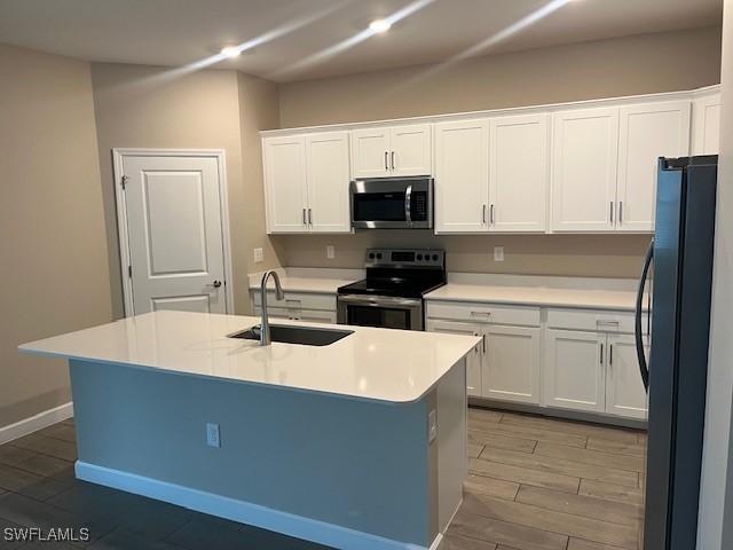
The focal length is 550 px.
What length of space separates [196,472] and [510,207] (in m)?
2.74

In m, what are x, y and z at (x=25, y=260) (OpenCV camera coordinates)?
(-2.37, -0.10, 3.80)

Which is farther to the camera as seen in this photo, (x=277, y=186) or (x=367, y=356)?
(x=277, y=186)

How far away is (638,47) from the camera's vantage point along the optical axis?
3848 millimetres

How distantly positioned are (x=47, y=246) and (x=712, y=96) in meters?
4.52

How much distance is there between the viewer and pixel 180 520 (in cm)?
273

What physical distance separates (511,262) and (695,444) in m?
2.72

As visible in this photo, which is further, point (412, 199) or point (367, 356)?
point (412, 199)

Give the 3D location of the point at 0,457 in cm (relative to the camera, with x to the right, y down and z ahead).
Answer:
(-234, 117, 350)

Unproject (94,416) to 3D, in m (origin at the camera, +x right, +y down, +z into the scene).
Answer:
(-1.54, 0.80, 3.09)

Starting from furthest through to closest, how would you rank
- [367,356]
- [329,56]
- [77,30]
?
[329,56] > [77,30] > [367,356]

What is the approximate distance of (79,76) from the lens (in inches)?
161

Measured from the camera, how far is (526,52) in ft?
13.7

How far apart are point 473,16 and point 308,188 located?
198cm

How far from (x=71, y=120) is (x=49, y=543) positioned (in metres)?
2.91

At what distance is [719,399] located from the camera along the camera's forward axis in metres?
1.43

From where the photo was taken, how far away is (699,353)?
1.73m

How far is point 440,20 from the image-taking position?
3455mm

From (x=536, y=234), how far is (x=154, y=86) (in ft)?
10.6

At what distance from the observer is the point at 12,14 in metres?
3.13

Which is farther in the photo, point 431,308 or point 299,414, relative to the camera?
point 431,308

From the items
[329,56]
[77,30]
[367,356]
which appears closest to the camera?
[367,356]

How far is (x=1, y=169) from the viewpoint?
363cm
